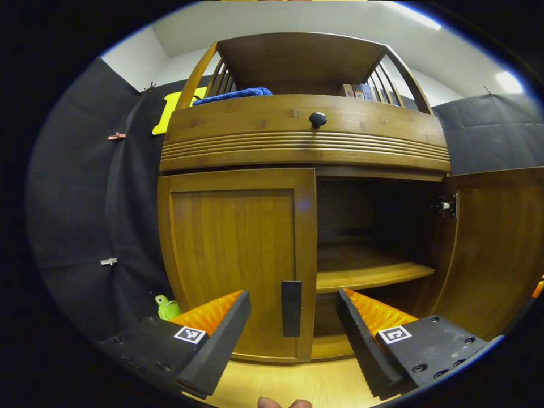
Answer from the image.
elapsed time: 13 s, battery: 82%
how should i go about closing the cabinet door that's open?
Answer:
push it gently by its outer edge
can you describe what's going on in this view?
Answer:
a wooden cabinet stands in front of dark hanging fabric, with its left door shut and its right door swung open to show empty shelving. there's a drawer above the doors and some blue fabric on top. two gripper fingers with orange pads and printed markers reach in from the bottom.
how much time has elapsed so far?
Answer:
13 seconds have elapsed.
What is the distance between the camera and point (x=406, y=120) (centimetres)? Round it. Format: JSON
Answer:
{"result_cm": 23}
